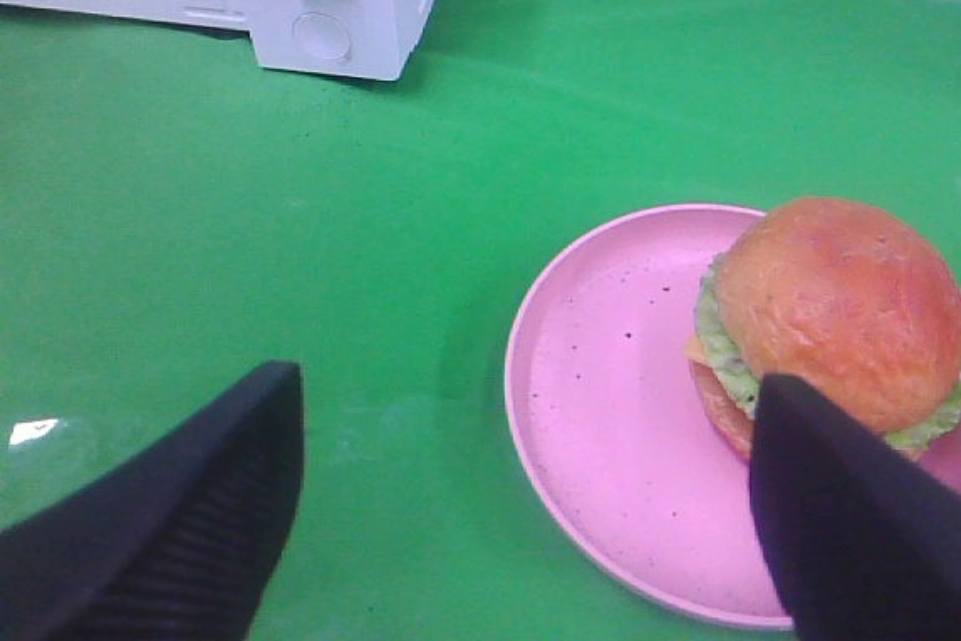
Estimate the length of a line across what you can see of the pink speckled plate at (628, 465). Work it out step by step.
Actual size ~ 18.7 cm
Edges: (626, 216), (655, 600)
Size in the image = sqrt((655 - 626)**2 + (600 - 216)**2) = 385 px
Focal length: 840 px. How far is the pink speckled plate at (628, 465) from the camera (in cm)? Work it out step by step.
Depth = focal length * actual size / size in the image = 840 * 18.7 / 385 = 40.8 cm
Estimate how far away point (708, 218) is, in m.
0.454
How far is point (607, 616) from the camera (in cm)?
34.5
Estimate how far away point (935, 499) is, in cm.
8.8
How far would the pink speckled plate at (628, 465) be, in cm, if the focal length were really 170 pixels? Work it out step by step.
Depth = focal length * actual size / size in the image = 170 * 18.7 / 385 = 8.3 cm
